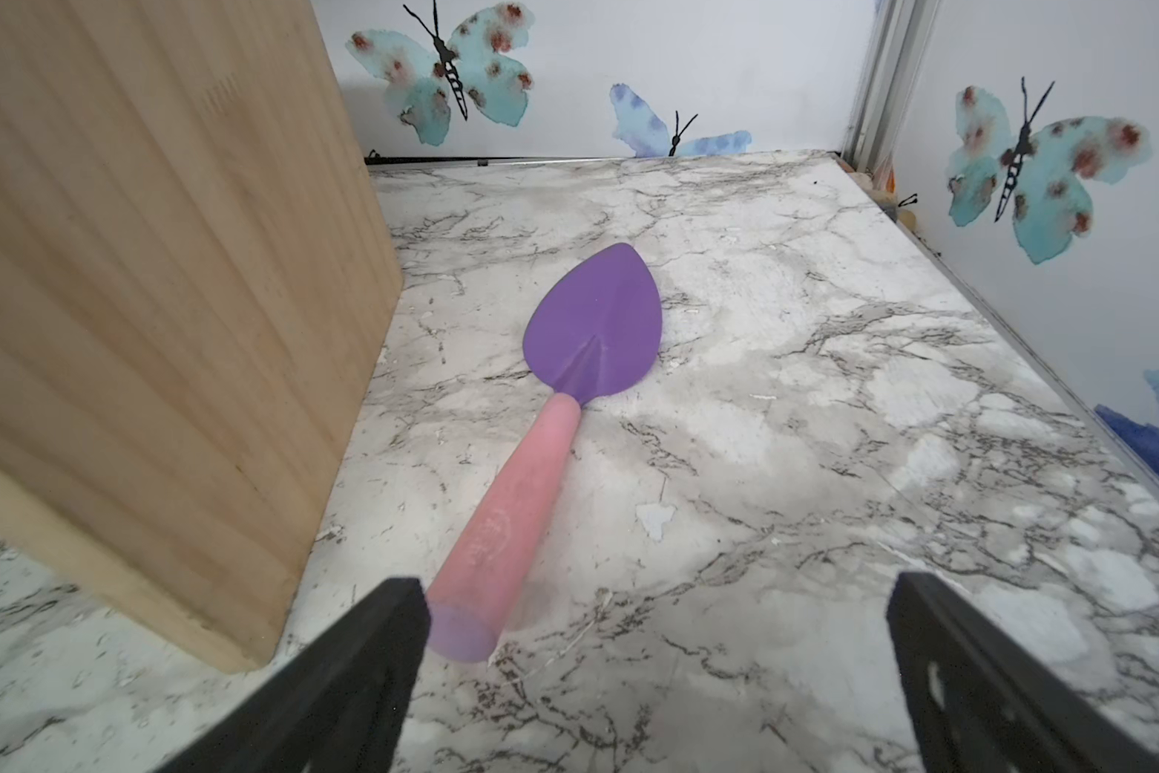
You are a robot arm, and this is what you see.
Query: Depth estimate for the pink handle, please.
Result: It's roughly 14.5 cm from the lens.
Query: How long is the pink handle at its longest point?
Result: Probably 10.1 cm.
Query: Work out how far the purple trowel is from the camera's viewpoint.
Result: It's roughly 26.7 cm from the lens.
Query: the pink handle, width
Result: About 2.3 cm, judging by the image.
